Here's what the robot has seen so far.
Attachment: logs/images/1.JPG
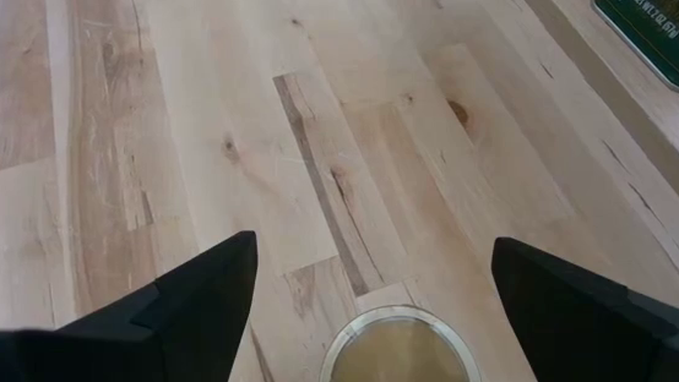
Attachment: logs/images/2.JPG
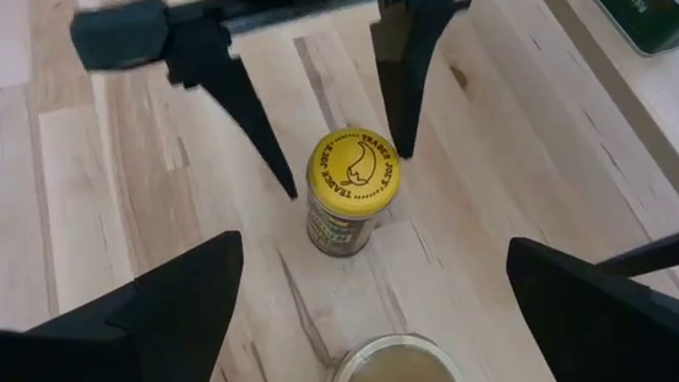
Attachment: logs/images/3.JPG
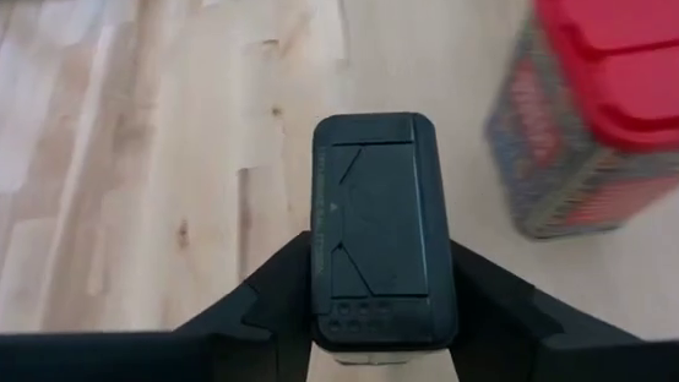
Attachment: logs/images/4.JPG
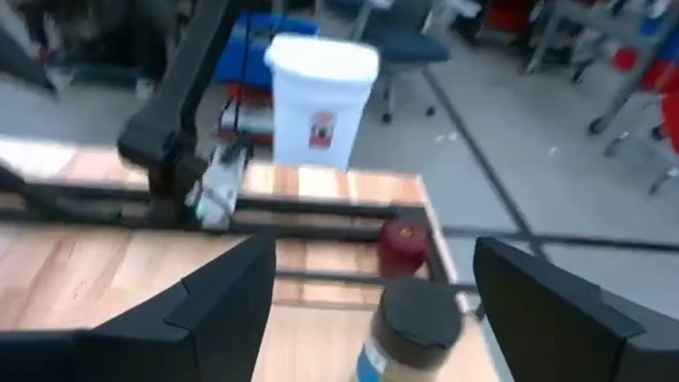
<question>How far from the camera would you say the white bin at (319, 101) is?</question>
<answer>155.9 cm</answer>
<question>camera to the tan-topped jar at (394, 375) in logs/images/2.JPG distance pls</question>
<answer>17.1 cm</answer>
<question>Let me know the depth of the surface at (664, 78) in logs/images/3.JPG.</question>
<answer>9.6 cm</answer>
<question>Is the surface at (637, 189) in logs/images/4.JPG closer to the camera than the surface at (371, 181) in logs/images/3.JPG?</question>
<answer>no</answer>
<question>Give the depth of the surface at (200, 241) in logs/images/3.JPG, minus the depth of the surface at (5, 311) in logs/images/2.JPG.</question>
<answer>8.0 cm</answer>
